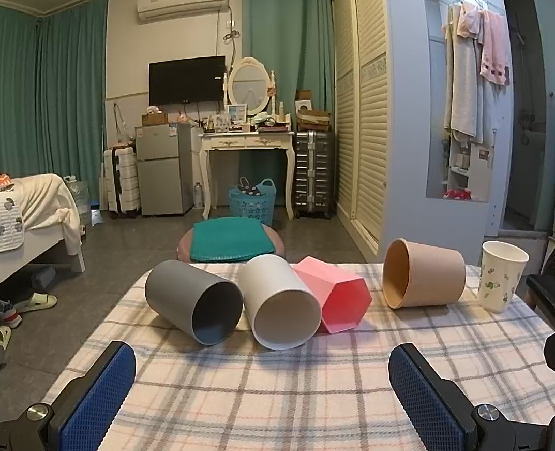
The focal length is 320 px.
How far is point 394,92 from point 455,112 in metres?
0.306

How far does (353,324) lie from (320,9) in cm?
301.5

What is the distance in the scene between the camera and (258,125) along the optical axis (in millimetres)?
2493

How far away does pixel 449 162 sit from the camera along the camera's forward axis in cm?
138.3

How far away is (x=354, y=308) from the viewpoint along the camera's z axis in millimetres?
333

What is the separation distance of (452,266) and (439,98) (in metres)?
1.275

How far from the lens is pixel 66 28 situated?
2.478 meters

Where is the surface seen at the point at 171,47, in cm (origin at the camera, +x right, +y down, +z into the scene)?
(-97.2, -172.5, 259.3)

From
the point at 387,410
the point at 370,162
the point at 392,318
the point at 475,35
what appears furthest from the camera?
the point at 370,162

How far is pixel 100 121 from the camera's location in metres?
2.838

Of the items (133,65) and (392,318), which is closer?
(392,318)

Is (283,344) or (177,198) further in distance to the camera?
(177,198)

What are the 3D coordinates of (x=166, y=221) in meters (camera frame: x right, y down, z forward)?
(-0.931, -0.040, 2.565)

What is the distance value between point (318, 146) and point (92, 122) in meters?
2.337

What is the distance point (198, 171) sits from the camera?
9.297ft

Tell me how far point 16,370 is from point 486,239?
2260 mm

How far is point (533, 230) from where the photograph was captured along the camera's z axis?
59.96 inches

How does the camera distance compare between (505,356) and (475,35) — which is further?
(475,35)

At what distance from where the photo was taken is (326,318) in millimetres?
322

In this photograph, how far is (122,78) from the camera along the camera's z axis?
2689 mm

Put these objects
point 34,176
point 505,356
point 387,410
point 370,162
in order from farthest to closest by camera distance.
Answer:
point 370,162, point 34,176, point 505,356, point 387,410

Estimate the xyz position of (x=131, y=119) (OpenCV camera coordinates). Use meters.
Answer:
(-1.422, -1.078, 2.807)

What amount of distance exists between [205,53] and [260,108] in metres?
0.777
